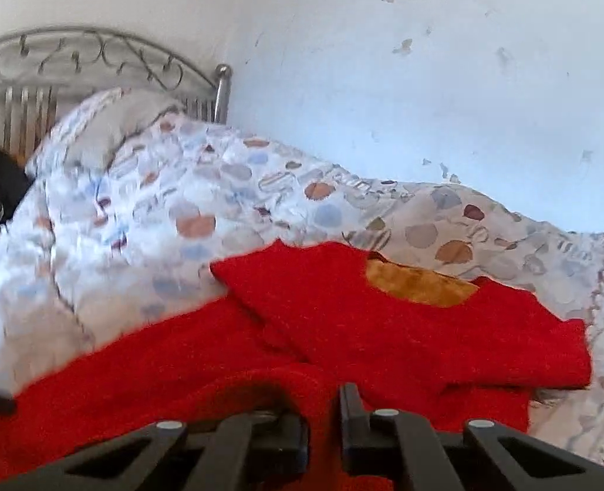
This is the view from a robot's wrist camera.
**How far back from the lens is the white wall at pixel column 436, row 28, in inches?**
59.8 inches

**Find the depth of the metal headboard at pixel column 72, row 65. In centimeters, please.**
144.4 centimeters

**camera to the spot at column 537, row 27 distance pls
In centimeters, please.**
129.8 centimeters

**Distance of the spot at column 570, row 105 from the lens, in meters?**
1.282 meters

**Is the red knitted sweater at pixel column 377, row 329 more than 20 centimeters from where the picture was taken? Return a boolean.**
true

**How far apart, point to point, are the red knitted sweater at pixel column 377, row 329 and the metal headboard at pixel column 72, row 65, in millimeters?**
1636 millimeters

